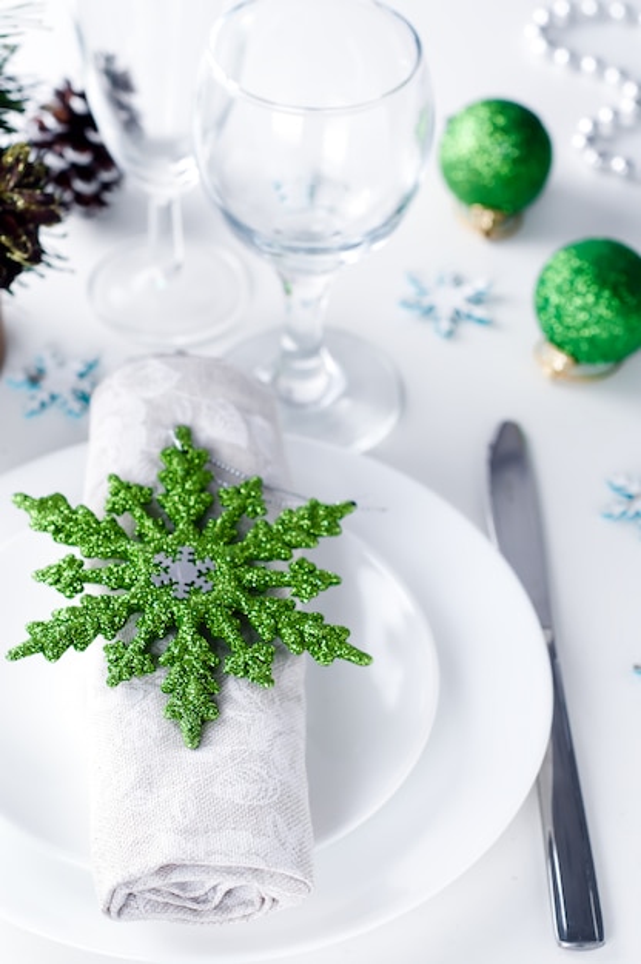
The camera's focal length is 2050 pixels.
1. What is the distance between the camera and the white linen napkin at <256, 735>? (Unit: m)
0.638
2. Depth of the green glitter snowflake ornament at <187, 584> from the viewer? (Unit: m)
0.676
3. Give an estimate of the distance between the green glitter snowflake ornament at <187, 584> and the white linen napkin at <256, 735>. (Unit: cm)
6.4
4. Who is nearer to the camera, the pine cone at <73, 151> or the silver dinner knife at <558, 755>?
silver dinner knife
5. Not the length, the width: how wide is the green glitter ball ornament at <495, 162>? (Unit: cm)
4.6
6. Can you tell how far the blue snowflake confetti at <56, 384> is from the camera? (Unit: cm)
80.8
